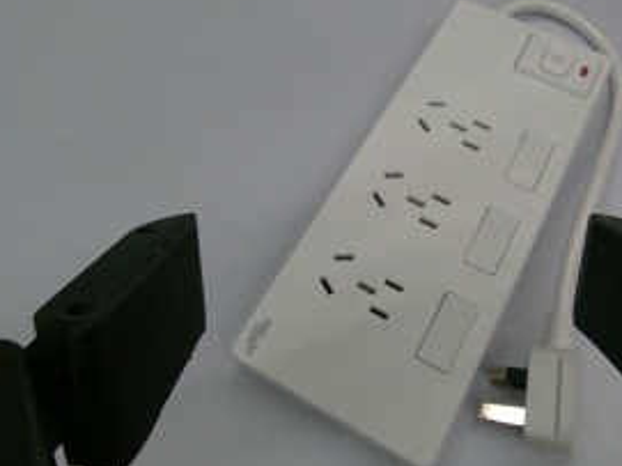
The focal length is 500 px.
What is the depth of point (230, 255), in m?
0.231
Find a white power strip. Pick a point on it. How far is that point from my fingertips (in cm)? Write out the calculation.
Where the fingertips would meet: at (402, 247), depth ≈ 11.2 cm
White power strip: at (366, 336), depth ≈ 19.2 cm
Ahead = object depth - fingertip depth = 19.2 - 11.2 = 8.0 cm
Right of the fingertips ≈ -0.7 cm
Down from the fingertips ≈ 3.5 cm
Straight-line distance = √(ahead² + right² + down²) = √(8.0² + (-0.7)² + 3.5²) = 8.8 cm
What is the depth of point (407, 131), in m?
0.227
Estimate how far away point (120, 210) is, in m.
0.239
